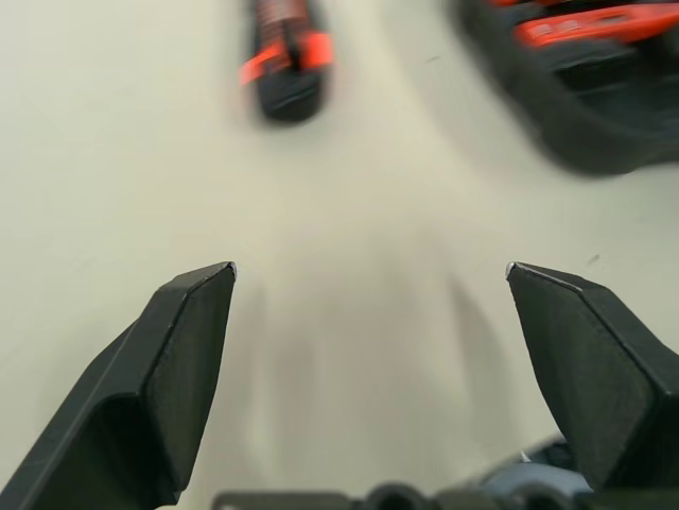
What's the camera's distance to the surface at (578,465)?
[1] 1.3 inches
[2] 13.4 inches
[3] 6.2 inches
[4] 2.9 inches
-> 4
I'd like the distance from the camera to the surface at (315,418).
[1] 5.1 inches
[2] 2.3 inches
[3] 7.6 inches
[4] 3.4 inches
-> 1
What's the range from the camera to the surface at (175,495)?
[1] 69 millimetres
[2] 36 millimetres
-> 1
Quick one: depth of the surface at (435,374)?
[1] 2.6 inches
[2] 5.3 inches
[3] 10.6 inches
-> 2
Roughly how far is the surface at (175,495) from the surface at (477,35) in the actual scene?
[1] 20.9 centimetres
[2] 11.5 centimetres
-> 1
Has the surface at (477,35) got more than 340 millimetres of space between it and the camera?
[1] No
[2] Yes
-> 1
